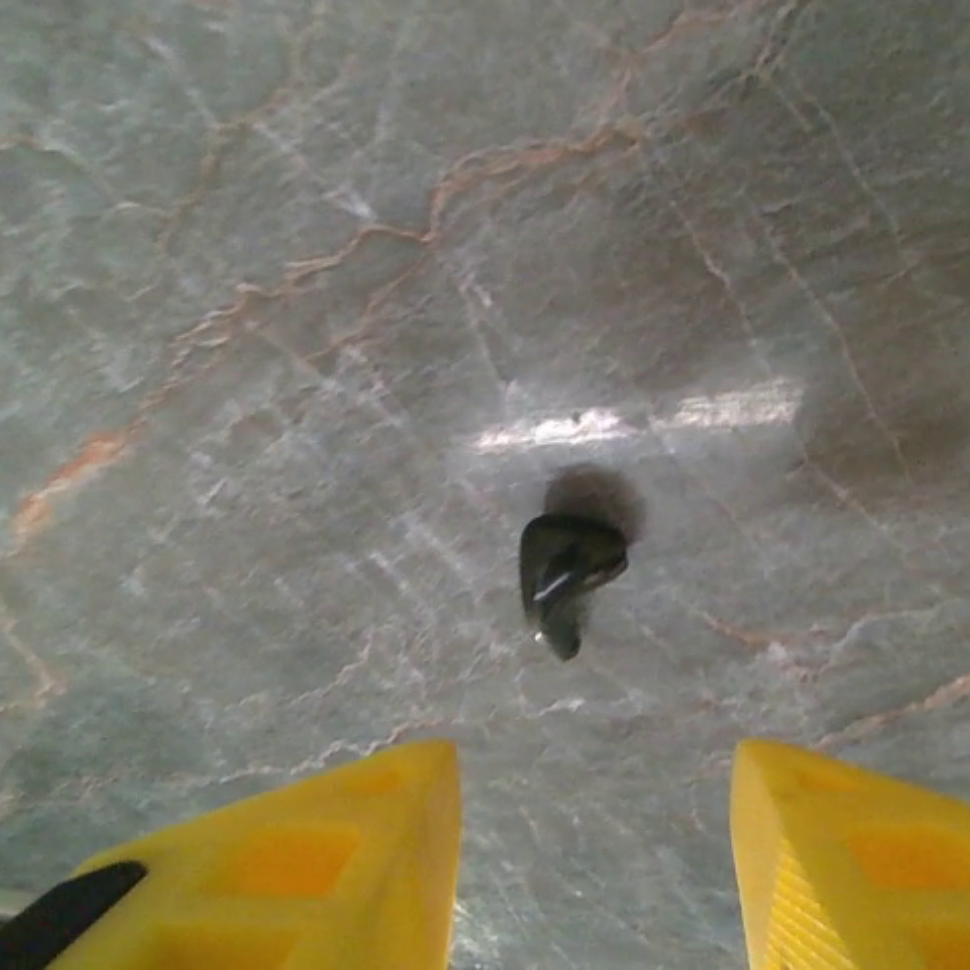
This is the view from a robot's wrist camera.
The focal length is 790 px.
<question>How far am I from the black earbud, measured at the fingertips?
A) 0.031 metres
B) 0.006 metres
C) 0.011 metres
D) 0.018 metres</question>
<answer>A</answer>
